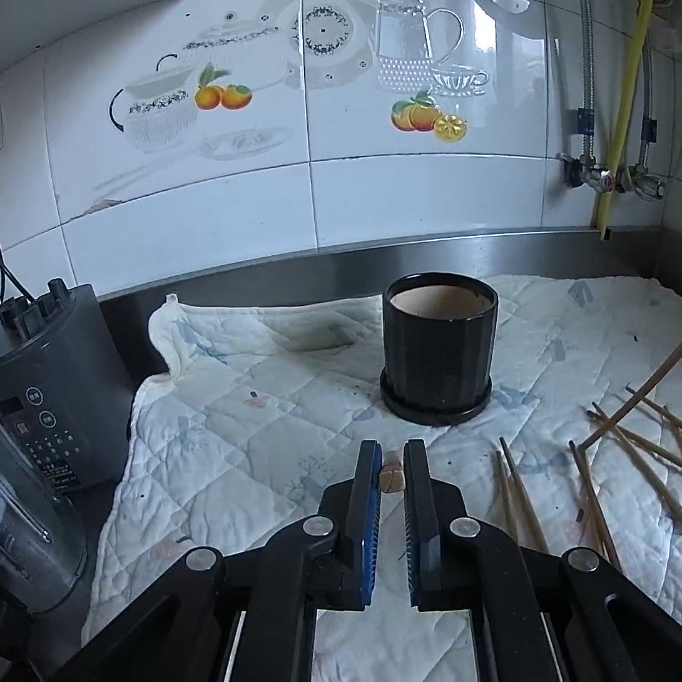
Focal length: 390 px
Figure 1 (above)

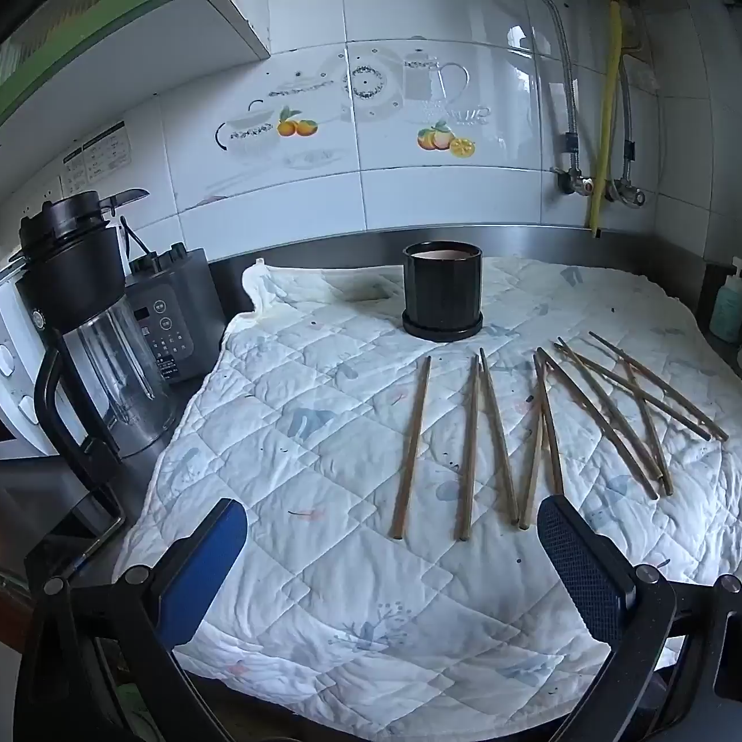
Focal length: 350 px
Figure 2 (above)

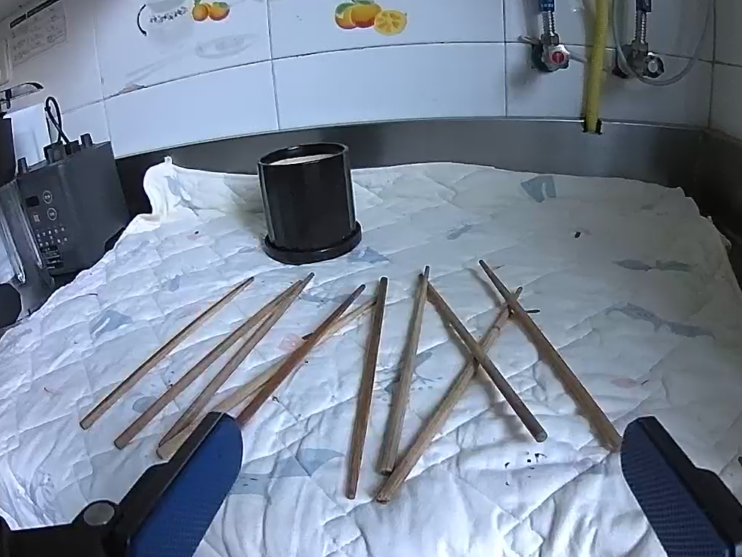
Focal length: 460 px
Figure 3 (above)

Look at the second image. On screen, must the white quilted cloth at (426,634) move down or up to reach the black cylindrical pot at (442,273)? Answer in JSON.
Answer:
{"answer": "up"}
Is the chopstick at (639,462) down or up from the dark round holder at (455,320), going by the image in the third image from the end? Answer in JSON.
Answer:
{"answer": "down"}
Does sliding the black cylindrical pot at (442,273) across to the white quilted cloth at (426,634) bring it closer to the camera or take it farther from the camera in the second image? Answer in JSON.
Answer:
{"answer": "closer"}
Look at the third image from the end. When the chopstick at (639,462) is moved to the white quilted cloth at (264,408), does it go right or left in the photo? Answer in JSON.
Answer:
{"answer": "left"}
